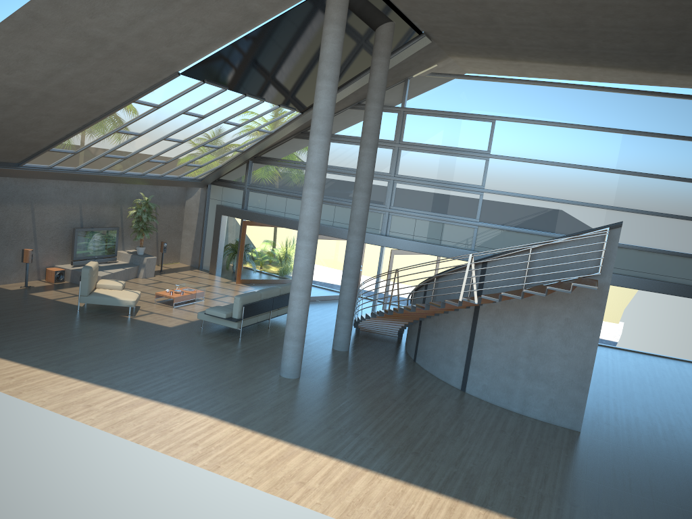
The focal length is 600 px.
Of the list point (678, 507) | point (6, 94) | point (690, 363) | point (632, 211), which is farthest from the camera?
point (690, 363)

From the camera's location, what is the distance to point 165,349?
1159 centimetres

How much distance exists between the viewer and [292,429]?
8808mm

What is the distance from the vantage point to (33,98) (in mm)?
10518

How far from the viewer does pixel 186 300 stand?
15.2 m

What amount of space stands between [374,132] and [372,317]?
382 cm

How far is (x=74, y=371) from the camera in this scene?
9872mm

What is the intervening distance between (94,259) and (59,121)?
581 cm

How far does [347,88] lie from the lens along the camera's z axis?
14967mm

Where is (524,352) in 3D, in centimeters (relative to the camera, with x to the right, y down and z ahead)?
(316, 165, 1061)

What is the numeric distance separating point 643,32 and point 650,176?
4.45m

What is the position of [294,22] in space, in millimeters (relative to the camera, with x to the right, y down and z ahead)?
(-931, -4265, 10791)

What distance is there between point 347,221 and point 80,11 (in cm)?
973

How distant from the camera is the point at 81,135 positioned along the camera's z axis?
12668 mm

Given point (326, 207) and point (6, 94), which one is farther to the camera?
point (326, 207)

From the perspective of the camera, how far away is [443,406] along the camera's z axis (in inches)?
416

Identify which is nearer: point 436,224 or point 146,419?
point 146,419

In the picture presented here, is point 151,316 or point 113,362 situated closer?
point 113,362

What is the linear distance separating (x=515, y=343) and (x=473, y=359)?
37.8 inches

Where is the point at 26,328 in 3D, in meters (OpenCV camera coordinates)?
(-6.23, 1.35, 11.66)

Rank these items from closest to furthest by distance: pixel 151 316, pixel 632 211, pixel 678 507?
pixel 678 507 < pixel 151 316 < pixel 632 211

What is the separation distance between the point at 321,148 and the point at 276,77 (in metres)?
3.50

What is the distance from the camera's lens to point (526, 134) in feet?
49.7
